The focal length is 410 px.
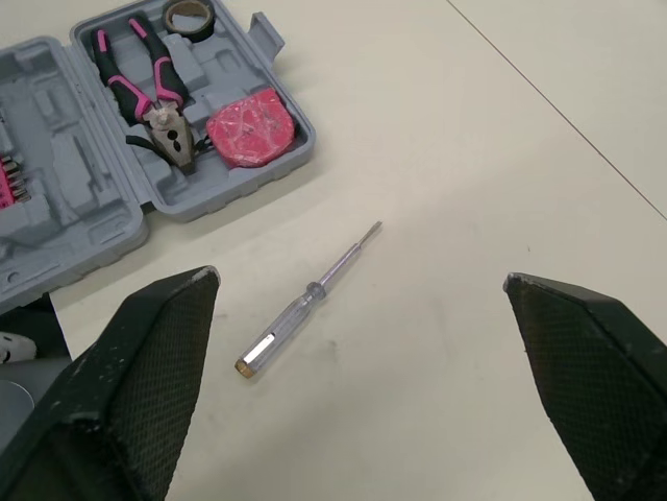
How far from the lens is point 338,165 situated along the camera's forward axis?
0.967 ft

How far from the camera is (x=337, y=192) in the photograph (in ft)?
0.940

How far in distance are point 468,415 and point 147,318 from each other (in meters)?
0.211

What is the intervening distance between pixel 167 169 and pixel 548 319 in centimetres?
25.7

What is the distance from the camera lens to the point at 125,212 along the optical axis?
262mm

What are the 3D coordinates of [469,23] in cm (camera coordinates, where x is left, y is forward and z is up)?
(-12.2, 35.8, 20.2)

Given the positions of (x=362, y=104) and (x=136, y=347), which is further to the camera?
(x=362, y=104)

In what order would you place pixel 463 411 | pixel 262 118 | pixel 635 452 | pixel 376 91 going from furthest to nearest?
pixel 376 91
pixel 262 118
pixel 463 411
pixel 635 452

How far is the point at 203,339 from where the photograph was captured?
0.298ft

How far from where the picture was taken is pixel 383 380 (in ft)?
0.781

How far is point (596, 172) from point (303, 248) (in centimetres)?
22.6

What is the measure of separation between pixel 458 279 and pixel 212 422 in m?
0.173

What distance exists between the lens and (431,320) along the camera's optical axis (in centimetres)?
25.2

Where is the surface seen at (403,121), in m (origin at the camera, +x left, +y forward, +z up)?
(-0.054, 0.310, 0.099)

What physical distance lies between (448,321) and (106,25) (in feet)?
1.145

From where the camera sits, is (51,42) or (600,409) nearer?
(600,409)

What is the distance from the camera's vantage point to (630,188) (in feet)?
0.967

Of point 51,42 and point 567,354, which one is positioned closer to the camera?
point 567,354

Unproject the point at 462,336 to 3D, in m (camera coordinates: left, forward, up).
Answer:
(-0.079, 0.248, -0.053)

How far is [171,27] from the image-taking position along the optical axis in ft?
1.069

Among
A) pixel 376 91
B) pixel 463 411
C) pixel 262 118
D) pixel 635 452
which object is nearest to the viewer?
pixel 635 452

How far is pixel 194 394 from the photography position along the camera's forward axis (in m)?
0.083

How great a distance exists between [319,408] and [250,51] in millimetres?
263
